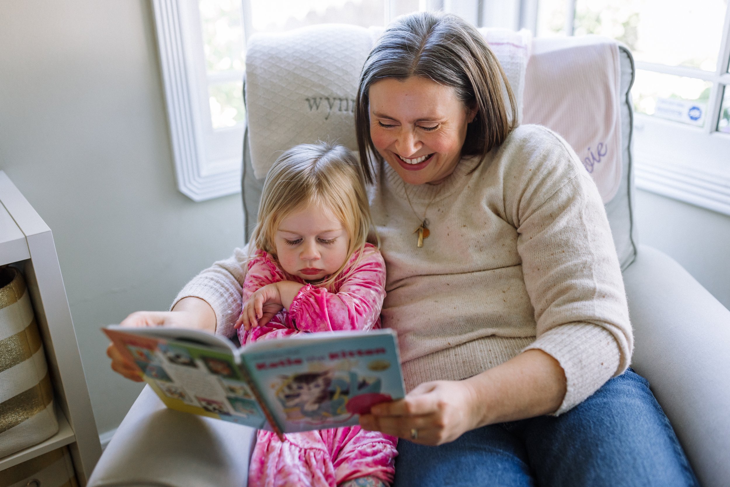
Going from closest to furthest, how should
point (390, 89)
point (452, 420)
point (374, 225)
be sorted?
1. point (452, 420)
2. point (390, 89)
3. point (374, 225)

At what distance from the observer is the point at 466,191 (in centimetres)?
114

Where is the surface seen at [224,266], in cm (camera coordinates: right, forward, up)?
(-30, 122, -5)

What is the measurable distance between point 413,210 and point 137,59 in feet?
2.67

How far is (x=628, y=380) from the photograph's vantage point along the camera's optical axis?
1.02 m

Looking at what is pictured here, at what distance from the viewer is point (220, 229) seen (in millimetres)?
1754

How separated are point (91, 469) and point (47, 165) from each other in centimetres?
72

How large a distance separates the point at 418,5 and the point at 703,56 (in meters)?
0.86

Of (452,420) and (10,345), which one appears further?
(10,345)

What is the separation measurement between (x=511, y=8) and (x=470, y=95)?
981 mm

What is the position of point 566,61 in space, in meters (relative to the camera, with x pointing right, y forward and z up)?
(0.47, 1.32, 0.42)

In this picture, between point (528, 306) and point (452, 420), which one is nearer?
point (452, 420)

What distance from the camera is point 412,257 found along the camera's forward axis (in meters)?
1.17

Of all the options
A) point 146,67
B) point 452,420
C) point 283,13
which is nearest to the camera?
point 452,420

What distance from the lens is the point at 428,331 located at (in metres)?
1.09

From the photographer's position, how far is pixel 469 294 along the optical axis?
109 centimetres

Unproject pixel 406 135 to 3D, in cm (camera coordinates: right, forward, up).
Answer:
(8, 106, 20)

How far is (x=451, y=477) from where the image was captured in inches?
34.5

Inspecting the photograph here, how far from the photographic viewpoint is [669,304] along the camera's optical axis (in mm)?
1184

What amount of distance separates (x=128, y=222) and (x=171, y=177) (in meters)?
0.17

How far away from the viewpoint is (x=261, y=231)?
3.76 feet

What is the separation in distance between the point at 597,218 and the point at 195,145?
42.3 inches
